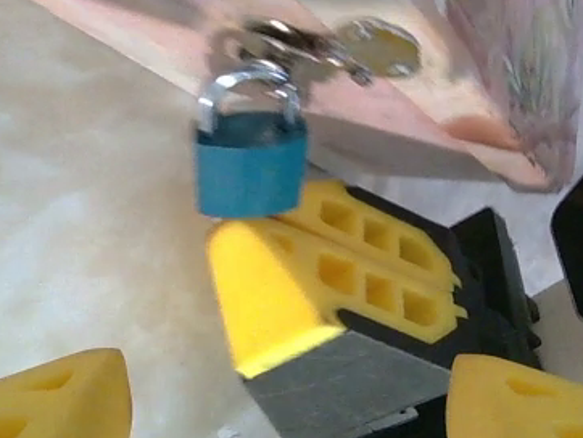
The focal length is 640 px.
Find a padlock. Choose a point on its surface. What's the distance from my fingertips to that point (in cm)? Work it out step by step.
Where the fingertips would meet: pixel (289, 386), depth ≈ 9.4 cm
Padlock: pixel (250, 153), depth ≈ 13.8 cm
Forward = object depth − fingertip depth = 13.8 − 9.4 = 4.4 cm
Right of the fingertips ≈ -0.8 cm
Down from the fingertips ≈ -3.5 cm
Total distance = √(forward² + right² + down²) = √(4.4² + (-0.8)² + (-3.5)²) = 5.7 cm
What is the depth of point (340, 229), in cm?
17.4
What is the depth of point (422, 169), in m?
0.201
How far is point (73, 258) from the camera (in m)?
0.153
